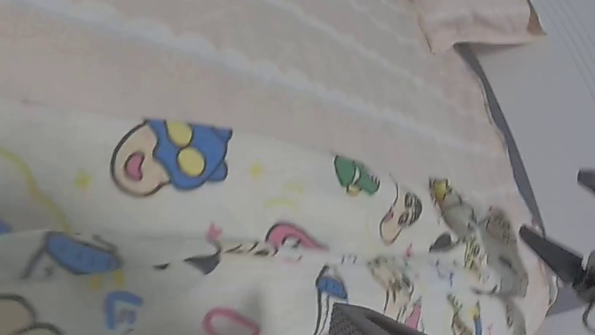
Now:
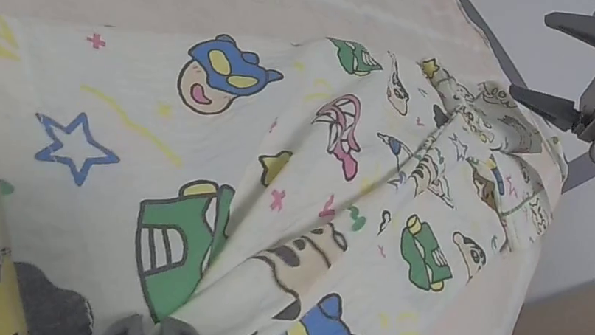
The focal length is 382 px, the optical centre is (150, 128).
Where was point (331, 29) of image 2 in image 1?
[340, 141]
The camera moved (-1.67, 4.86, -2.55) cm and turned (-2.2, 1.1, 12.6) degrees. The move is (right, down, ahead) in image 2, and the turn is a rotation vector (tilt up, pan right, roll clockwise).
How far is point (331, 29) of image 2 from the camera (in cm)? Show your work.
Match in image 1: (340, 141)
Lens distortion: too large to triangulate
Depth by eye ≈ 27.6 cm
